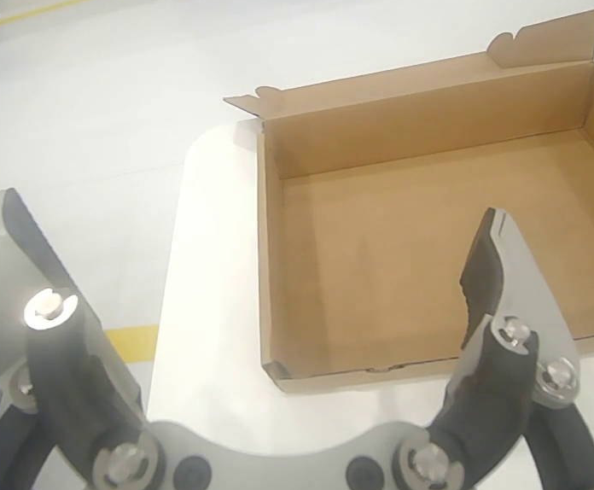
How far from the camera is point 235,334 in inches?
13.45

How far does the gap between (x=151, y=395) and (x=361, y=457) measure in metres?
0.300

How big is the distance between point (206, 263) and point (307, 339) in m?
0.122

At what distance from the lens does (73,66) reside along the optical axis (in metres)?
2.043

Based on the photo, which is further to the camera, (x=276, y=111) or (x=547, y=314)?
(x=276, y=111)

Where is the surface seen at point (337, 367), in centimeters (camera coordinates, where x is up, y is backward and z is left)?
(-8.9, -31.0, -2.9)

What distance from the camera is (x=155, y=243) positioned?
4.317 feet

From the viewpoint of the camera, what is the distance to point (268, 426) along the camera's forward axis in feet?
0.987

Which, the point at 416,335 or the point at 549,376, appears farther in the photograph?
the point at 416,335

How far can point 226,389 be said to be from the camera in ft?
1.047

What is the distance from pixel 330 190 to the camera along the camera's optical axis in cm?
40.0

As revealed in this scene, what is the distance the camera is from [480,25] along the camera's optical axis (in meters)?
1.599

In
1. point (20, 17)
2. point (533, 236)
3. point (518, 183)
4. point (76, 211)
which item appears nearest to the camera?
point (533, 236)

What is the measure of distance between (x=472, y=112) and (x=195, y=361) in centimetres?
32.9

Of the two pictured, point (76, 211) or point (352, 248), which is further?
point (76, 211)

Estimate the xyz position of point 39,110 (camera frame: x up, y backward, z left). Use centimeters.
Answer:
(64.7, -186.3, 125.7)

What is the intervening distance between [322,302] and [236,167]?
188 millimetres

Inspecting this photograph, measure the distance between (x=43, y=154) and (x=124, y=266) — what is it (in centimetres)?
80.6

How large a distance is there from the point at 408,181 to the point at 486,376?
33.1 cm

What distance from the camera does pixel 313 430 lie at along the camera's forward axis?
0.295m

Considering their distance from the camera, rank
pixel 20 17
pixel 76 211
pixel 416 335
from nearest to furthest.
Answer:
1. pixel 416 335
2. pixel 76 211
3. pixel 20 17

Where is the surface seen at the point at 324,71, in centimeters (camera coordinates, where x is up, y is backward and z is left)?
(71.4, -161.9, -11.6)

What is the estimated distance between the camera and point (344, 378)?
0.879ft
